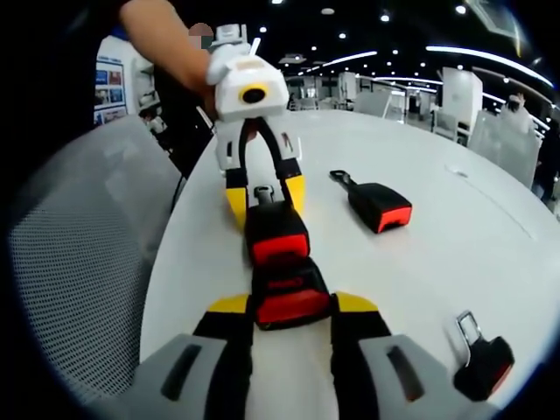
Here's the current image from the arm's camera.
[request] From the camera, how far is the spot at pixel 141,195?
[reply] 21.6 cm
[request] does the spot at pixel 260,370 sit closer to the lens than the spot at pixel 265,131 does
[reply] yes
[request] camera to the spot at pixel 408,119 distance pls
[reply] 432.2 cm
